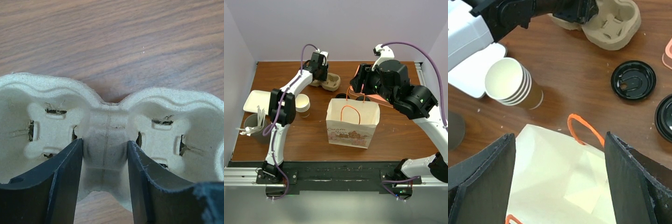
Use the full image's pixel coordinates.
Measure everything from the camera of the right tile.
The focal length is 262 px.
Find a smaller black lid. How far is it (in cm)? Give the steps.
Position in the image: (634, 80)
Edges: (610, 80), (656, 80)
Size in the image = 656 - 610 = 46 px
Physical size: about 9.0 cm
Depth = focal length * physical size / size in the image = 262 * 9.0 / 46 = 51.3 cm
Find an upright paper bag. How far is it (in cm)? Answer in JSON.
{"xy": [563, 189], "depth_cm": 54.3}
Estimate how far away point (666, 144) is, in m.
0.50
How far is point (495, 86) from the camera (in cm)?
51.6
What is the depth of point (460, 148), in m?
0.67
